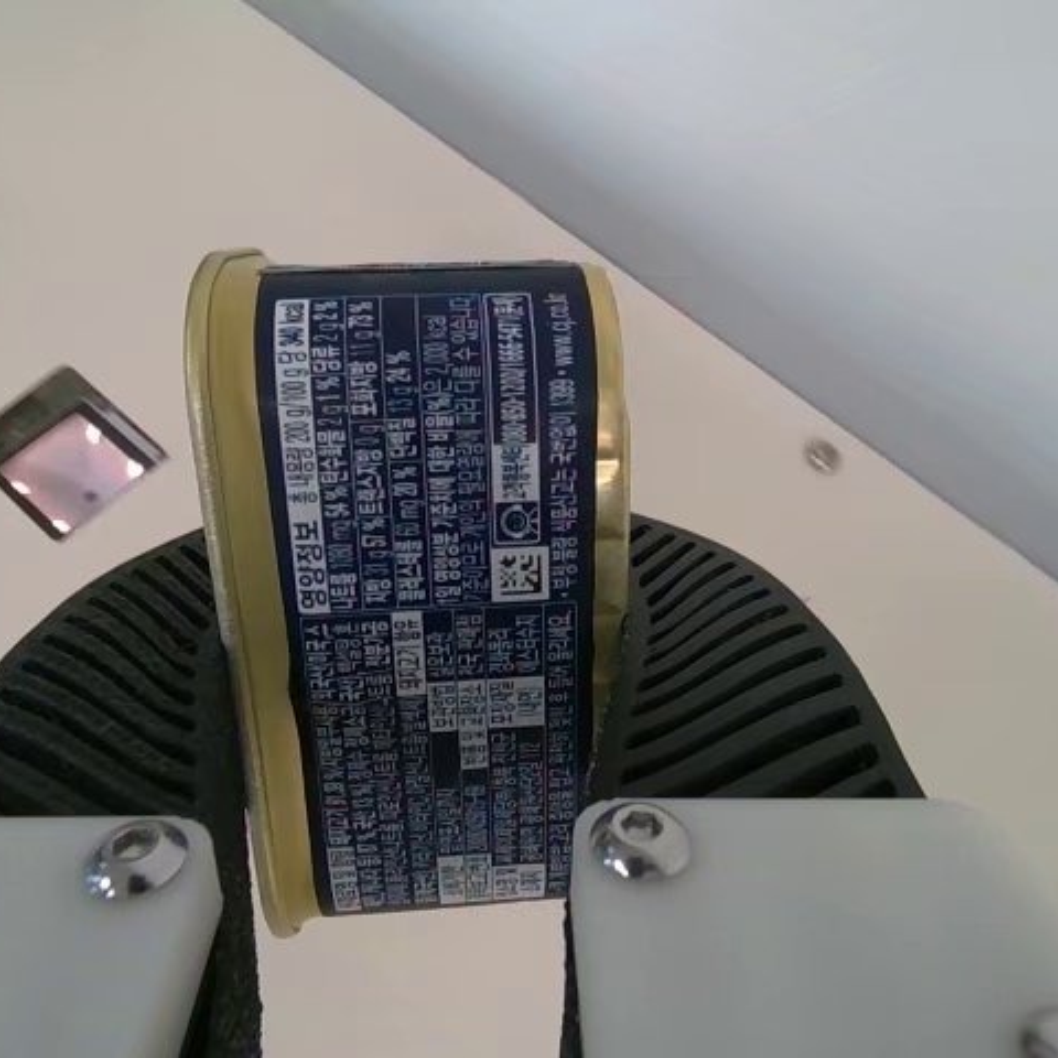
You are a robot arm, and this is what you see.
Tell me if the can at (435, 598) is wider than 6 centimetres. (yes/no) no
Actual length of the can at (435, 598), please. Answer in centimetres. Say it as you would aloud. eight centimetres
